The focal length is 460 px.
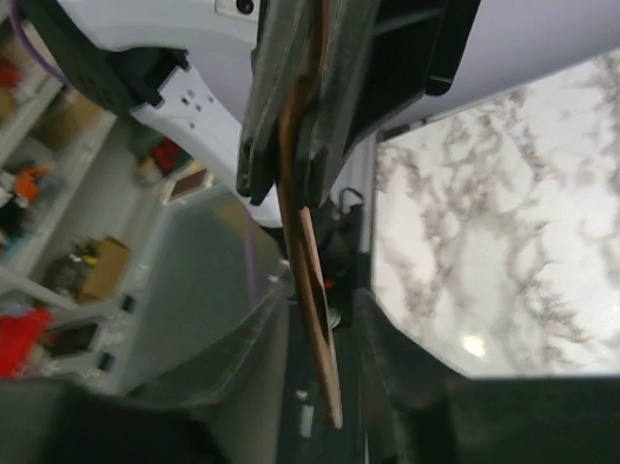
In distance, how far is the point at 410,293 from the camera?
0.561 m

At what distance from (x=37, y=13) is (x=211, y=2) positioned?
0.503 ft

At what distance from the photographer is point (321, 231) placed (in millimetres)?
585

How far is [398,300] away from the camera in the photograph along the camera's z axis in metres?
0.565

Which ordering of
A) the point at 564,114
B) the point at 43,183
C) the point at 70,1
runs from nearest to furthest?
the point at 70,1 → the point at 564,114 → the point at 43,183

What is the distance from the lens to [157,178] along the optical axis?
2.914 metres

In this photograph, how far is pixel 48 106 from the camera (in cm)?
234.9

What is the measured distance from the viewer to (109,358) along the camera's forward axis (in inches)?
33.54

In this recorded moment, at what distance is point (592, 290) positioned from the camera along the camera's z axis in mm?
437

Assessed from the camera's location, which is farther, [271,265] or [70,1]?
[271,265]

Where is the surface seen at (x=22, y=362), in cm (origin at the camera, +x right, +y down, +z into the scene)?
(-59.5, 27.1, 98.7)

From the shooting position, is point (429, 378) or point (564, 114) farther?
point (564, 114)

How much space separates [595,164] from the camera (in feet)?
1.682

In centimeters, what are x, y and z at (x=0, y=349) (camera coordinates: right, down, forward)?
(-64.8, 24.6, 99.9)

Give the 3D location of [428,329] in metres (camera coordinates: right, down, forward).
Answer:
(0.135, 0.111, 0.520)

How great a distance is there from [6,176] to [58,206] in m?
0.231

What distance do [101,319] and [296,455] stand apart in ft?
1.825

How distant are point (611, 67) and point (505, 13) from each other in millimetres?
158

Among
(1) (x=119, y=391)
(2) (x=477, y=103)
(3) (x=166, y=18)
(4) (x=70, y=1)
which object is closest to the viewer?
(3) (x=166, y=18)

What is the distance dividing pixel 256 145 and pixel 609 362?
0.436 m

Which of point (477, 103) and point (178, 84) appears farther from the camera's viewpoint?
point (477, 103)

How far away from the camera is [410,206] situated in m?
0.643

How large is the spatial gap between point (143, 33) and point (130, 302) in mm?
691
